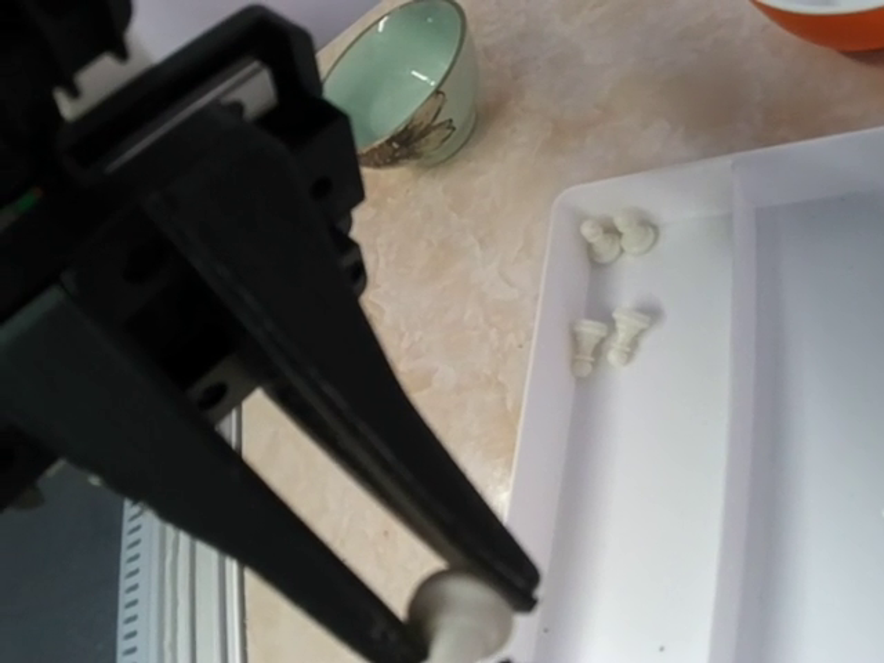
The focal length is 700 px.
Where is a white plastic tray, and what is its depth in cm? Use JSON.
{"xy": [698, 500], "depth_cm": 25.2}
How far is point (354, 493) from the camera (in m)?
0.36
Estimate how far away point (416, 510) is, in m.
0.10
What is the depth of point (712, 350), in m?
0.27
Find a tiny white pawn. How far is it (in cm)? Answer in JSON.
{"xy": [630, 323], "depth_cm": 29.5}
